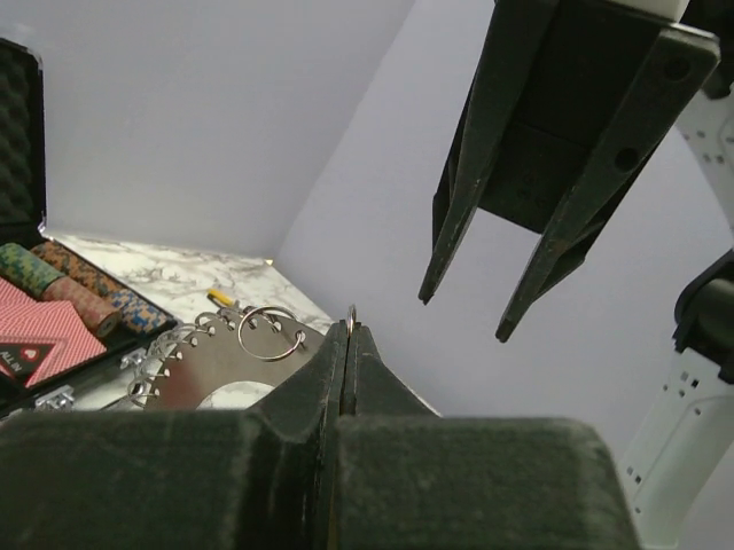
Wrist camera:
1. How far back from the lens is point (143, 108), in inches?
Around 25.1 inches.
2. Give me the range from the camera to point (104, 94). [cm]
Around 59.2 centimetres.
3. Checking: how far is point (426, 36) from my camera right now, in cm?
Around 90.1 centimetres.
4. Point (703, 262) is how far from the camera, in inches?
Around 26.4 inches.
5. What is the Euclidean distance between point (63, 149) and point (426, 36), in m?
Around 0.685 metres.
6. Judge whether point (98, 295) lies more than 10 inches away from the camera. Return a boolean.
True
